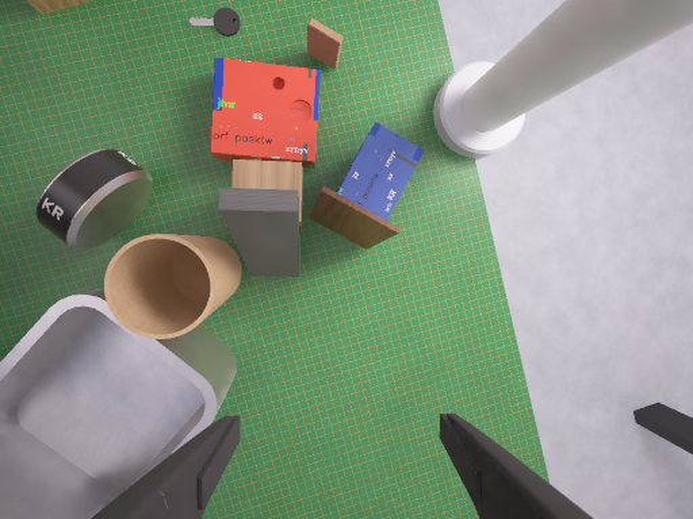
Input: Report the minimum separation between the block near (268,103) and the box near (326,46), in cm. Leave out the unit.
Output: 1.9
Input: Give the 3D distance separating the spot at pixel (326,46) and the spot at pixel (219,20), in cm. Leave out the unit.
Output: 10.8
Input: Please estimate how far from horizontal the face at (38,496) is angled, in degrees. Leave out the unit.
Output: 90
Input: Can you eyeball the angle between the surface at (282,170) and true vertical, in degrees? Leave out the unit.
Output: 90
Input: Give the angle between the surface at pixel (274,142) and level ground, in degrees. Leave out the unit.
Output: 0
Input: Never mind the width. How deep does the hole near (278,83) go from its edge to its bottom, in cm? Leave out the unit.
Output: 0.9
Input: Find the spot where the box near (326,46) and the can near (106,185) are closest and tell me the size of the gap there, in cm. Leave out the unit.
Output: 18.4
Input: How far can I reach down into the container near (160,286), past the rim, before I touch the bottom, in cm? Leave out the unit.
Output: 11.4
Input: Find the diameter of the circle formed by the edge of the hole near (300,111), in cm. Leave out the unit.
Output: 2.0
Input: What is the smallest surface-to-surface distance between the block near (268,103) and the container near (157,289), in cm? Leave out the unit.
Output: 7.4
